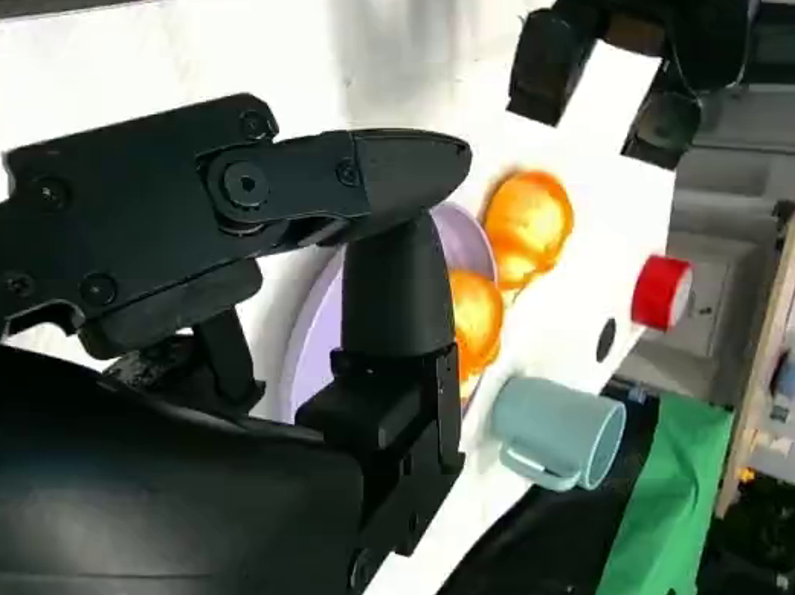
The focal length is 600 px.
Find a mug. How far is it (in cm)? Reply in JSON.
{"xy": [556, 432], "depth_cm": 49.2}
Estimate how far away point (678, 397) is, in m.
1.197
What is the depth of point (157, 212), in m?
0.074
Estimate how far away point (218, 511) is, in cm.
6.3
